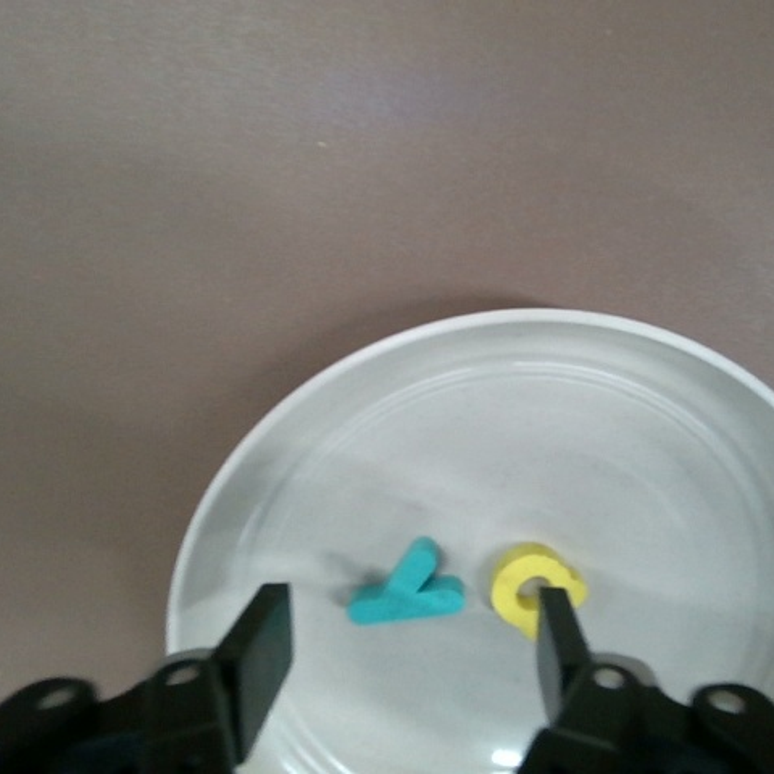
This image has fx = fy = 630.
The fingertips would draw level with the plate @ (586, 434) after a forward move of two centimetres.
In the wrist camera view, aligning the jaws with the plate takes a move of five centimetres right and four centimetres up.
